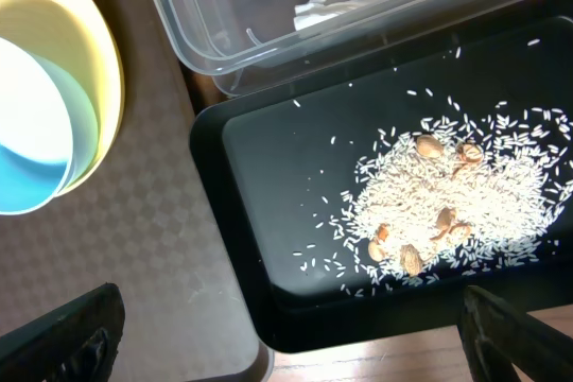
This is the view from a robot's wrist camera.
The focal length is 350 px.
In the tool frame, the up-or-down offset from the tool line to the yellow plate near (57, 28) is 3.0 inches up.
Along the gripper's pointing direction, the yellow plate lies ahead of the fingertips by 8.1 inches.
